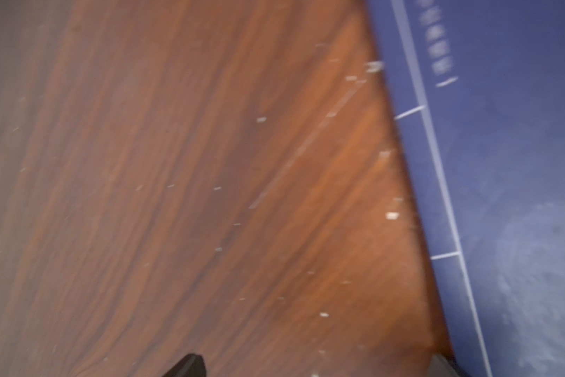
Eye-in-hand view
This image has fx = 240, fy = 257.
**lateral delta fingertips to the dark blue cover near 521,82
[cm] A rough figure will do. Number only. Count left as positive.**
-7

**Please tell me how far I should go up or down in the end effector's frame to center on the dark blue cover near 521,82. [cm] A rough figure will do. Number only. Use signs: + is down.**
-9

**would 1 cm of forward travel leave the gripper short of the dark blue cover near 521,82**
Yep.

